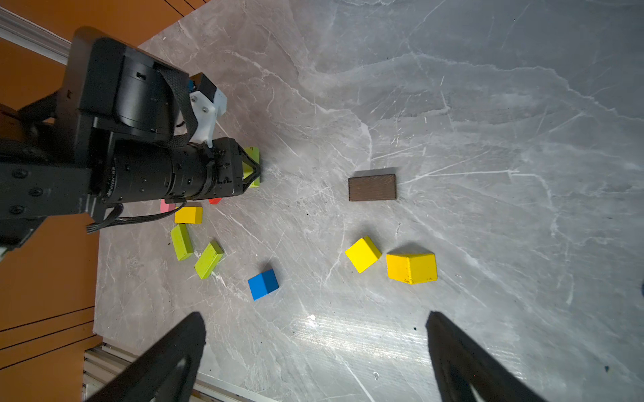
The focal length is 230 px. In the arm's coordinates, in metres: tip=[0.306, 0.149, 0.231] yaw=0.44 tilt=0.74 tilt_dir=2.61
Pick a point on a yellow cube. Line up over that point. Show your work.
Yellow cube: at (363, 254)
Spot straight below the gripper: (388, 257)
Gap right in the picture ≈ -0.025 m
Gap up in the picture ≈ 0.005 m
Picture right, in the arm's axes = (cos(yaw), sin(yaw)) = (cos(0.44), sin(0.44)) = (0.905, 0.426)
Picture up, in the arm's axes = (-sin(yaw), cos(yaw)) = (-0.426, 0.905)
Move = gap right × picture right + gap up × picture up = -0.025 × (0.905, 0.426) + 0.005 × (-0.426, 0.905) = (-0.025, -0.006) m
Goal = tip + move = (0.306, 0.149) + (-0.025, -0.006) = (0.281, 0.143) m
Length of the move = √((-0.025)² + (-0.006)²) = 0.026 m
Already lined up (within 0.02 m)? 0.026 ≥ 0.02, so no
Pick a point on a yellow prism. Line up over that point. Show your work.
Yellow prism: at (412, 267)
Spot straight below the gripper: (388, 257)
Gap right in the picture ≈ 0.028 m
Gap up in the picture ≈ -0.006 m
Picture right, in the arm's axes = (cos(yaw), sin(yaw)) = (cos(0.44), sin(0.44)) = (0.905, 0.426)
Picture up, in the arm's axes = (-sin(yaw), cos(yaw)) = (-0.426, 0.905)
Move = gap right × picture right + gap up × picture up = 0.028 × (0.905, 0.426) + (-0.006) × (-0.426, 0.905) = (0.028, 0.006) m
Goal = tip + move = (0.306, 0.149) + (0.028, 0.006) = (0.334, 0.155) m
Length of the move = √(0.028² + 0.006²) = 0.029 m
Already lined up (within 0.02 m)? 0.029 ≥ 0.02, so no
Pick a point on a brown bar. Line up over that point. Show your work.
Brown bar: at (372, 187)
Spot straight below the gripper: (388, 257)
Gap right in the picture ≈ -0.015 m
Gap up in the picture ≈ 0.082 m
Picture right, in the arm's axes = (cos(yaw), sin(yaw)) = (cos(0.44), sin(0.44)) = (0.905, 0.426)
Picture up, in the arm's axes = (-sin(yaw), cos(yaw)) = (-0.426, 0.905)
Move = gap right × picture right + gap up × picture up = -0.015 × (0.905, 0.426) + 0.082 × (-0.426, 0.905) = (-0.049, 0.068) m
Goal = tip + move = (0.306, 0.149) + (-0.049, 0.068) = (0.257, 0.217) m
Length of the move = √((-0.049)² + 0.068²) = 0.084 m
Already lined up (within 0.02 m)? 0.084 ≥ 0.02, so no
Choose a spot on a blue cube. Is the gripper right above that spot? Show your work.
Blue cube: at (262, 283)
Spot straight below the gripper: (388, 257)
Gap right in the picture ≈ -0.177 m
Gap up in the picture ≈ -0.042 m
Picture right, in the arm's axes = (cos(yaw), sin(yaw)) = (cos(0.44), sin(0.44)) = (0.905, 0.426)
Picture up, in the arm's axes = (-sin(yaw), cos(yaw)) = (-0.426, 0.905)
Move = gap right × picture right + gap up × picture up = -0.177 × (0.905, 0.426) + (-0.042) × (-0.426, 0.905) = (-0.142, -0.113) m
Goal = tip + move = (0.306, 0.149) + (-0.142, -0.113) = (0.164, 0.036) m
Length of the move = √((-0.142)² + (-0.113)²) = 0.181 m
Lined up (within 0.02 m)? 0.181 ≥ 0.02, so no
